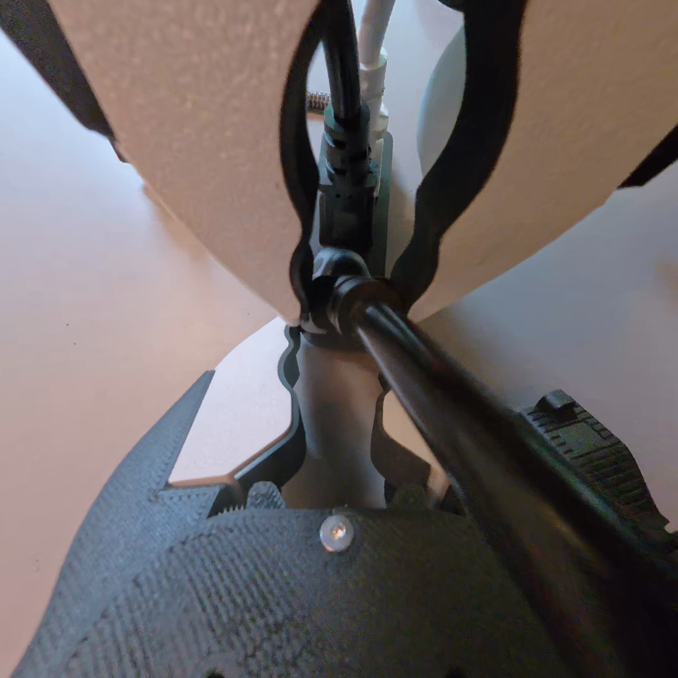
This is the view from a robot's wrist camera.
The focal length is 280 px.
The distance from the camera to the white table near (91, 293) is 0.157 meters.
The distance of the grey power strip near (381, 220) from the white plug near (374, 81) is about 0.073 meters.
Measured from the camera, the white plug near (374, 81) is 0.092 meters away.
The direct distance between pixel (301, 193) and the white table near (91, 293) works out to 0.172 meters.
